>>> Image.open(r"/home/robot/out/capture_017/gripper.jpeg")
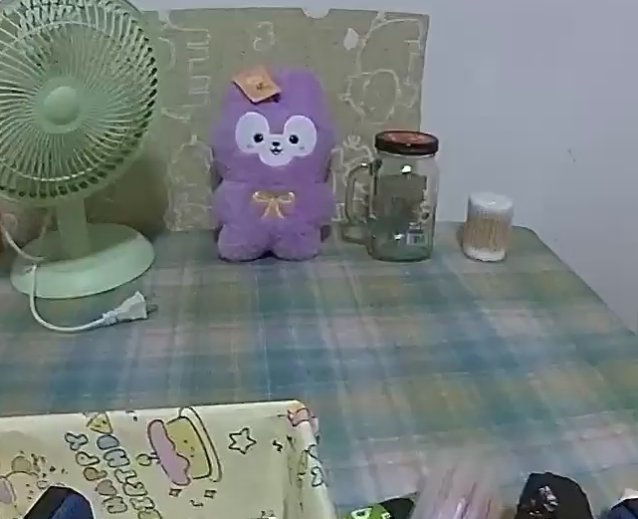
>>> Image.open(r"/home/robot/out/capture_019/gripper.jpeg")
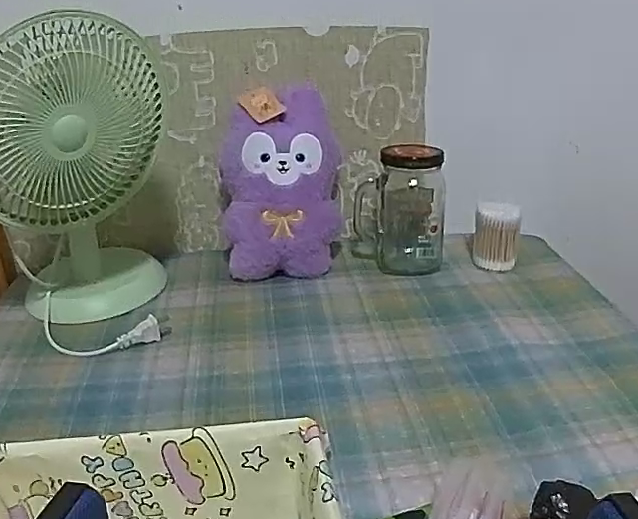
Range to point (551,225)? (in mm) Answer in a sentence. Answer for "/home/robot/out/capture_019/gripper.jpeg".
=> The picture puts point (551,225) at a depth of 848 millimetres.
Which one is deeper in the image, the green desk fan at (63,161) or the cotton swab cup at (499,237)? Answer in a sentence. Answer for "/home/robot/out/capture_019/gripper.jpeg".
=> Of the cotton swab cup at (499,237) and the green desk fan at (63,161), the camera is farther from the cotton swab cup.
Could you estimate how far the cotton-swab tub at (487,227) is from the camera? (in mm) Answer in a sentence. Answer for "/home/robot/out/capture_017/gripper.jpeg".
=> The cotton-swab tub at (487,227) appears at a camera distance of 709 millimetres.
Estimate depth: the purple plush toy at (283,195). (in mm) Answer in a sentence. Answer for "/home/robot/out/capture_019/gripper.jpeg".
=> The distance from the camera to the purple plush toy at (283,195) is 685 millimetres.
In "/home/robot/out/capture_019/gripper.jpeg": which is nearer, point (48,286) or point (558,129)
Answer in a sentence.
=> Of point (48,286) and point (558,129), nearest the camera position is point (48,286).
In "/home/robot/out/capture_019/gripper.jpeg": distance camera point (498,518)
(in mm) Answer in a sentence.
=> From the look of it, point (498,518) is 312 millimetres from the camera.
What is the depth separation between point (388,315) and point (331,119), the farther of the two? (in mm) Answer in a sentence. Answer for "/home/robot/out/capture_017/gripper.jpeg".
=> The range offset of point (331,119) beyond point (388,315) is 167 millimetres.
